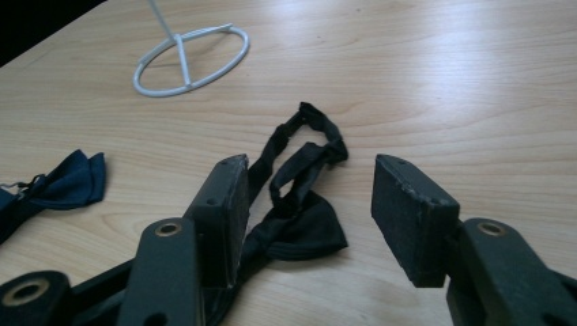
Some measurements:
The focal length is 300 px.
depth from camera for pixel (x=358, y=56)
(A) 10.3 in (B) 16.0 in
A
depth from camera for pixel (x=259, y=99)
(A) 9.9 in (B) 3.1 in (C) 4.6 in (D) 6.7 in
A
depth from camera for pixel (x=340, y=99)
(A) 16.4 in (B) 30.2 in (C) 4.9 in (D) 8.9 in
D
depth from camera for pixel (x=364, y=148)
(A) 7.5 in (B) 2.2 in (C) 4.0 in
A
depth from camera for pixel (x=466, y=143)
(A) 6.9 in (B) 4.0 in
A
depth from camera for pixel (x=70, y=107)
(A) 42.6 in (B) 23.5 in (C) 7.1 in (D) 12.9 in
D
